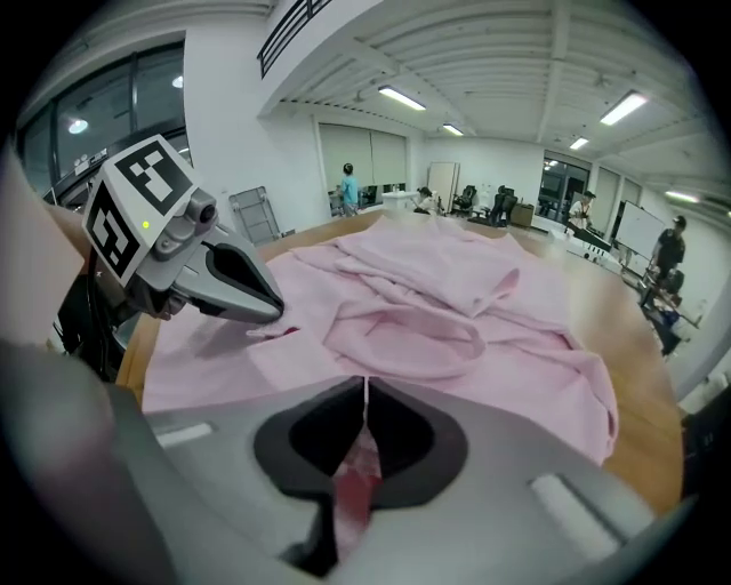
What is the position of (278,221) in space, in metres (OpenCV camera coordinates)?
(-1.697, -1.373, 2.935)

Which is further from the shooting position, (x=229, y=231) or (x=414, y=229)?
(x=414, y=229)

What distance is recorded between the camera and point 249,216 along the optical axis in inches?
96.88

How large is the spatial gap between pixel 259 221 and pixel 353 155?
2.923 meters

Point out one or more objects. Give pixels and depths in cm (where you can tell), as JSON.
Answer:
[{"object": "shirt", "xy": [354, 481]}, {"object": "fabric", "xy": [308, 357], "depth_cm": 14.9}]

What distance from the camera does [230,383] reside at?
0.130m

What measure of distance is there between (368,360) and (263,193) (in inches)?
136.20

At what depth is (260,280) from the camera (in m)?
0.162

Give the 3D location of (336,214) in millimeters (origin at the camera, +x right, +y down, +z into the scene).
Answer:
(-746, -1917, 3941)

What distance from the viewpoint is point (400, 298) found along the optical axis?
0.638 ft

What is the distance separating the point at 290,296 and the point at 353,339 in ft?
0.414

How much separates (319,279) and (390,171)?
5.891m

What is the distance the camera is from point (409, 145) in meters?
4.523

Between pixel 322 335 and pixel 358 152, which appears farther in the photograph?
pixel 358 152

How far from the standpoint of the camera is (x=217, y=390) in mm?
122

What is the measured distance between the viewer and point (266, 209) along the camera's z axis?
2624mm

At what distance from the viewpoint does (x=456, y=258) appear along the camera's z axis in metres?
0.291

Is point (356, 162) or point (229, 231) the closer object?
point (229, 231)
